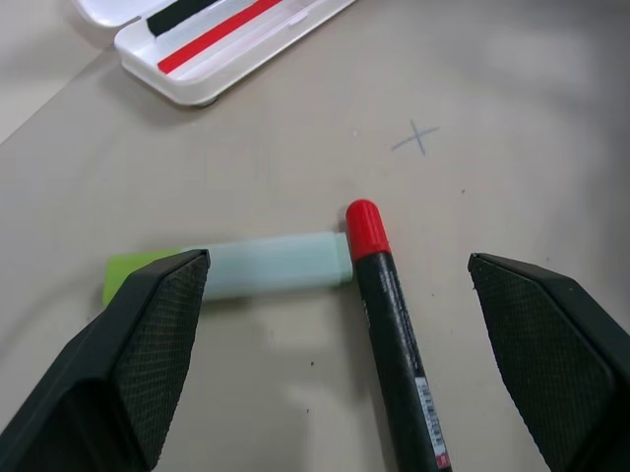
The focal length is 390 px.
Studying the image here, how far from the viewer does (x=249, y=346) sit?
15.9 centimetres

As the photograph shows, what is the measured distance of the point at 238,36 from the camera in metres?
0.249

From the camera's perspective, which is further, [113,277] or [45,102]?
[45,102]

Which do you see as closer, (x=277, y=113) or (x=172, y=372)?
(x=172, y=372)

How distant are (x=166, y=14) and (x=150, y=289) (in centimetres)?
26.0

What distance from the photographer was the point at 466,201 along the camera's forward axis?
0.195 meters

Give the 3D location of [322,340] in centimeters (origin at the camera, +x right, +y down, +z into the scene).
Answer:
(0.3, 4.3, 16.2)

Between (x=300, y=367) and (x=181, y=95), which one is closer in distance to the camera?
(x=300, y=367)

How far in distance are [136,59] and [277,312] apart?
0.599 feet

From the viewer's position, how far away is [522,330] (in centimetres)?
7.9

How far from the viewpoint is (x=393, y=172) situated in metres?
0.203

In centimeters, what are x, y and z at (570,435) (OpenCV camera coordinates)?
(4.3, 3.3, 6.5)

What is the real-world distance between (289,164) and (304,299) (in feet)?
0.247

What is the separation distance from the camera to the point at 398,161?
20.6 centimetres

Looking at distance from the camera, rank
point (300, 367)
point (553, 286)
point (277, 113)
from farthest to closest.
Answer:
point (277, 113)
point (300, 367)
point (553, 286)

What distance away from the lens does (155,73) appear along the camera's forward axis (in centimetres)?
22.9

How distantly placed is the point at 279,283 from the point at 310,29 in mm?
180

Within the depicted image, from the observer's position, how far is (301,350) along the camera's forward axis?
6.28 inches

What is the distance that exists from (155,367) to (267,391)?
0.091m

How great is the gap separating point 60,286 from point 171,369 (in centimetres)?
12.8

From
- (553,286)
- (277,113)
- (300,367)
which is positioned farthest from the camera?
(277,113)

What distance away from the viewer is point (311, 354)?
15.9 centimetres

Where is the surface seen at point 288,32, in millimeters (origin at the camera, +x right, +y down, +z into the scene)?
(-16, -128, 242)
